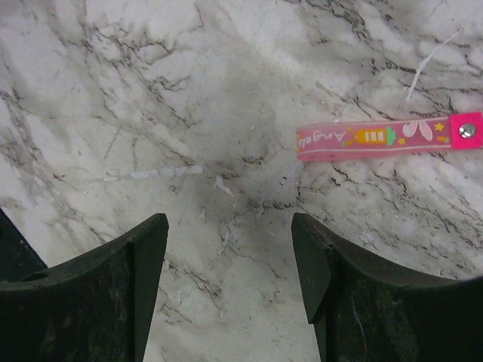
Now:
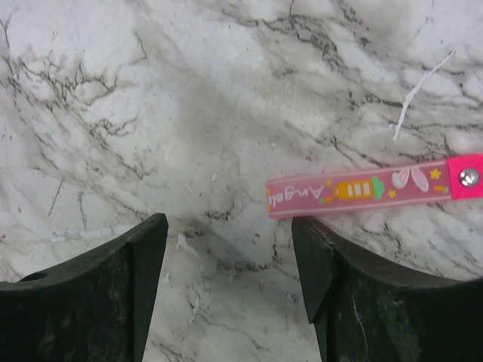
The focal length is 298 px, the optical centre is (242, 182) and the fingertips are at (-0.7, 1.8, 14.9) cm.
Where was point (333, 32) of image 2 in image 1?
[363, 9]
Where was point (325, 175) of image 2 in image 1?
[347, 123]
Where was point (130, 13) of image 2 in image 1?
out of view
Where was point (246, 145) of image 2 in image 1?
[281, 102]
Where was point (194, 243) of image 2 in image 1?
[229, 183]
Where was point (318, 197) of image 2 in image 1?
[340, 140]
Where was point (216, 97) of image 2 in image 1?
[260, 61]
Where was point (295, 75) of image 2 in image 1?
[328, 44]
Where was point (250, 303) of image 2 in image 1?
[273, 238]
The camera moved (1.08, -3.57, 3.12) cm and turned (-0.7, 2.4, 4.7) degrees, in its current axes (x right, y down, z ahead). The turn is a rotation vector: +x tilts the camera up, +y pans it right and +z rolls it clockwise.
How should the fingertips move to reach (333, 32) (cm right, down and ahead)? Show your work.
In image 1: (363, 9)
Lens distortion: small
Corrected for the turn = (363, 9) rotated by (0.7, -2.4, -4.7) degrees = (335, -2)
Disparity in y = -2 - 32 = -34 px
Pixels from centre = -2 - 182 = -184 px
Depth = (focal length × move down - pixels from centre × move ahead) / disparity = (298 × (-3.57) - (-184) × 3.12) / (-34) = (-1063.86 - (-574.08)) / (-34) = -489.78 / (-34) = 14.4 cm
Right of the camera = (x - centre x) × depth / focal length = (333 - 242) × 14.4 / 298 = 4.4 cm
Down from the camera = (y - centre y) × depth / focal length = (32 - 182) × 14.4 / 298 = -7.2 cm
Offset = (right, down, depth) - fingertips = (4.4, -7.2, 14.4) - (-0.7, 1.8, 14.9) = (5.1, -9.0, -0.5) cm
Would closing now pinch that exact spot? no
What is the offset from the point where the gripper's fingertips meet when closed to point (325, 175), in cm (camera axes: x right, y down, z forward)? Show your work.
In image 1: (347, 123)
Lens distortion: small
Corrected for the turn = (347, 123) rotated by (0.7, -2.4, -4.7) degrees = (328, 112)
Disparity in y = 112 - 175 = -63 px
Pixels from centre = 112 - 182 = -70 px
Depth = (focal length × move down - pixels from centre × move ahead) / disparity = (298 × (-3.57) - (-70) × 3.12) / (-63) = (-1063.86 - (-218.4)) / (-63) = -845.46 / (-63) = 13.4 cm
Right of the camera = (x - centre x) × depth / focal length = (325 - 242) × 13.4 / 298 = 3.7 cm
Down from the camera = (y - centre y) × depth / focal length = (175 - 182) × 13.4 / 298 = -0.3 cm
Offset = (right, down, depth) - fingertips = (3.7, -0.3, 13.4) - (-0.7, 1.8, 14.9) = (4.4, -2.1, -1.5) cm
Would closing now pinch that exact spot? no
